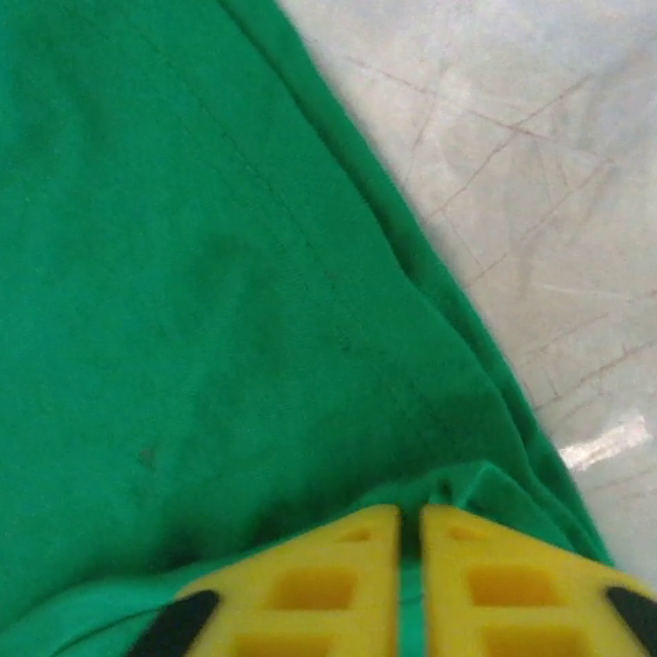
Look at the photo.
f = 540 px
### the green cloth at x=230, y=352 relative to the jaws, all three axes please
1.4 inches to the left, 0.9 inches up and 1.0 inches forward, gripper frame.

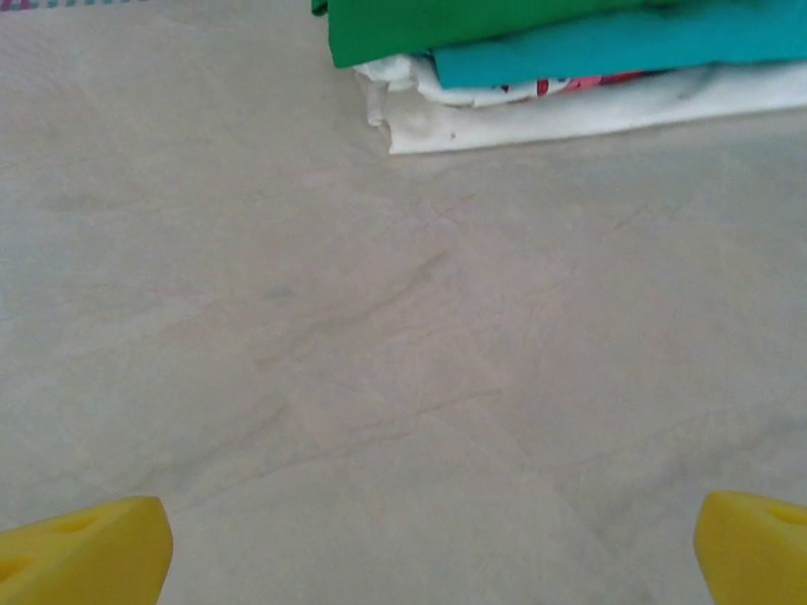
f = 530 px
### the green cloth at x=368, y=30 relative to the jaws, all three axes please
1.1 inches to the left, 3.4 inches up and 8.2 inches forward, gripper frame.

